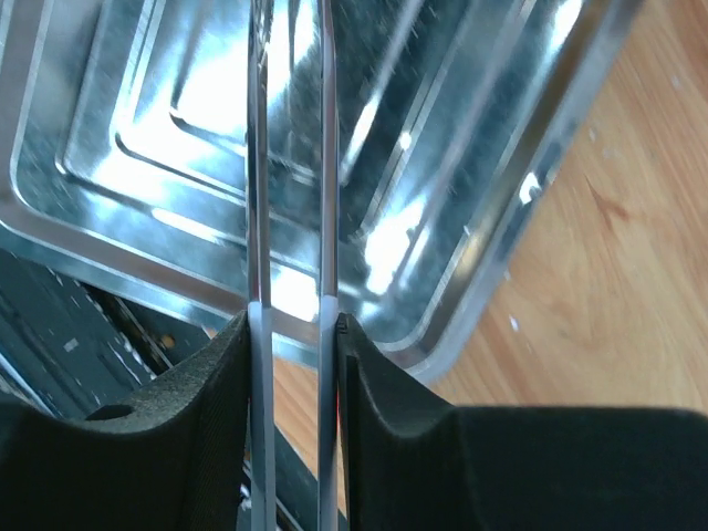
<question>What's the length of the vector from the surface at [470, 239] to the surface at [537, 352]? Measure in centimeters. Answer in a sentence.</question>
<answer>The distance from the surface at [470, 239] to the surface at [537, 352] is 7.1 cm.</answer>
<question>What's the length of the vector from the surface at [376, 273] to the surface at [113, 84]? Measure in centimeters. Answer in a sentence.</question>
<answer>The distance from the surface at [376, 273] to the surface at [113, 84] is 15.3 cm.</answer>
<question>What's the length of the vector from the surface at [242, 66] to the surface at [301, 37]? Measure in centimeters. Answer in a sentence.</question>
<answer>The distance from the surface at [242, 66] to the surface at [301, 37] is 2.9 cm.</answer>
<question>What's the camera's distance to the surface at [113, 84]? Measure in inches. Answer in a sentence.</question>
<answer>Along the camera's viewing axis, the surface at [113, 84] is 8.3 in out.</answer>
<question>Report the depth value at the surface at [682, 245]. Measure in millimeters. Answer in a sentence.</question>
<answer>From the viewpoint of this photo, the surface at [682, 245] is 241 mm away.</answer>
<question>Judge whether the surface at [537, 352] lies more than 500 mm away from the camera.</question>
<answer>No.</answer>
